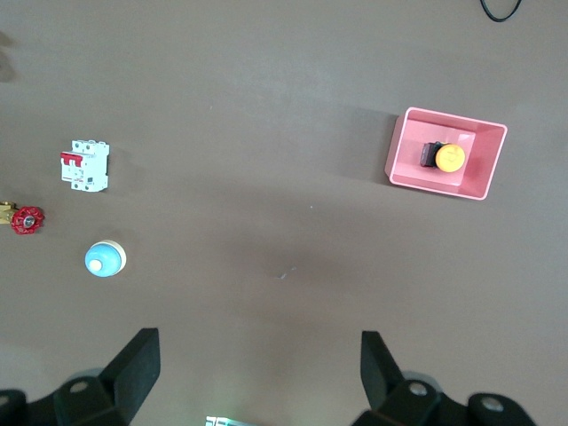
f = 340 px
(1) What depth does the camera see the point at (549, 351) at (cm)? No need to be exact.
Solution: 62 cm.
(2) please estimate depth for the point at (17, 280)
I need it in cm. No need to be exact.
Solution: 64 cm.
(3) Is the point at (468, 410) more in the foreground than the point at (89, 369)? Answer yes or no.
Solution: Yes.
